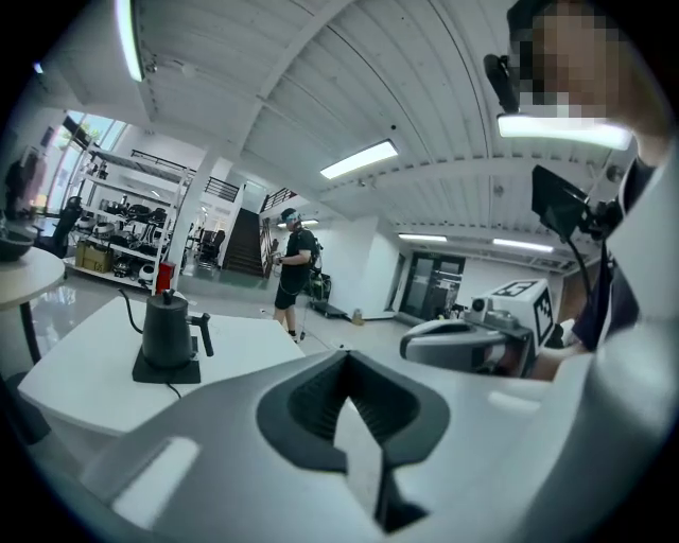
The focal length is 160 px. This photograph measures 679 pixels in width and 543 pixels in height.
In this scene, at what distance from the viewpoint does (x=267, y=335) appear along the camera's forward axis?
63.8 cm

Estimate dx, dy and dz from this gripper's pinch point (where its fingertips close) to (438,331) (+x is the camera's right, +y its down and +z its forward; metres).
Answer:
(0.100, 0.015, 0.050)

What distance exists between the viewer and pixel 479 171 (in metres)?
1.400

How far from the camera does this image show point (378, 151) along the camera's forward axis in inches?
57.23

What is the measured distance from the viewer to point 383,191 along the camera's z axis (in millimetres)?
2930

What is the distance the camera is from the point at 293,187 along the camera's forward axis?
3230mm

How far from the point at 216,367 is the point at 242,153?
3556 mm

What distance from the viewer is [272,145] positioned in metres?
2.189

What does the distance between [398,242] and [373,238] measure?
1219 mm

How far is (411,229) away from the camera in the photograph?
13.367 ft

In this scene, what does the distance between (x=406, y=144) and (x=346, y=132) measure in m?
0.793

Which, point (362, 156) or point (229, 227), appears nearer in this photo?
point (362, 156)

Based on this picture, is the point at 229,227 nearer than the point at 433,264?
Yes

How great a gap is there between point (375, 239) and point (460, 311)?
2563 millimetres

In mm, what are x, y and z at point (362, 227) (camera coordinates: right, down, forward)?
(523, -1206, 4276)

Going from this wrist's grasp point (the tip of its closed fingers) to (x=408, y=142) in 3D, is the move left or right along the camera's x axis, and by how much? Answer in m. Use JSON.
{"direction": "right", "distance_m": 0.809}

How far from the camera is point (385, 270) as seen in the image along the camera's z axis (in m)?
4.601

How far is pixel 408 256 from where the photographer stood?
5592 millimetres

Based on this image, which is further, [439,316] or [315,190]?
[315,190]

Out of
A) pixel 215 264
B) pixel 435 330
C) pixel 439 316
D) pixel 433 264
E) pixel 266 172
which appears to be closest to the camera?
pixel 435 330

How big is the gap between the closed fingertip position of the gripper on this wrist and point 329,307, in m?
4.269

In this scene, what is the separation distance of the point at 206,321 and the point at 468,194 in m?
3.299

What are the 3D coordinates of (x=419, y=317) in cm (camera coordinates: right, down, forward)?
(267.9, 162.7, 519.8)

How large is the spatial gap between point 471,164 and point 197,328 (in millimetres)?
2815

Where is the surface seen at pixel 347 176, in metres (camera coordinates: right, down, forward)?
(0.080, -1.792, 2.760)

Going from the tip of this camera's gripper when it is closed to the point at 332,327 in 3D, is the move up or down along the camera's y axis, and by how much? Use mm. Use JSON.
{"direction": "down", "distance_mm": 1126}

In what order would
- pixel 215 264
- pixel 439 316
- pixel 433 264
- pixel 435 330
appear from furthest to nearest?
pixel 433 264 → pixel 215 264 → pixel 439 316 → pixel 435 330
